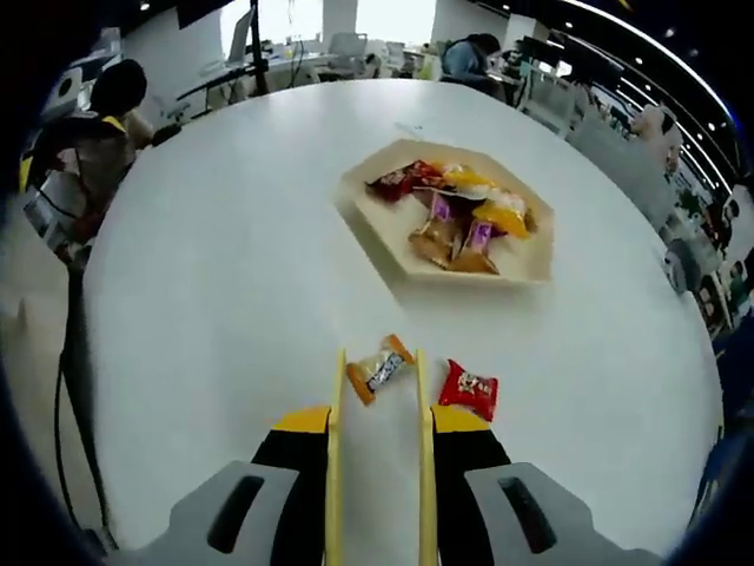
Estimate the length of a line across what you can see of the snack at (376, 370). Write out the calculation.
True size ≈ 4.0 cm
Edge pixels: (353, 387), (407, 350)
Size in pixels = √((407 - 353)² + (387 - 350)²) = 65 px
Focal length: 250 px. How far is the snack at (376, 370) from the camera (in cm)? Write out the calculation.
Depth = focal length · true size / size in pixels = 250 · 4.0 / 65 = 15.4 cm
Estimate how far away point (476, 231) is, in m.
0.179
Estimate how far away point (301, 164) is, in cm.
26.8
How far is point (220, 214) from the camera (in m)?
0.216
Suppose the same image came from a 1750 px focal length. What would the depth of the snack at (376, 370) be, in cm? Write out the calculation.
Depth = focal length · true size / size in pixels = 1750 · 4.0 / 65 = 107.7 cm
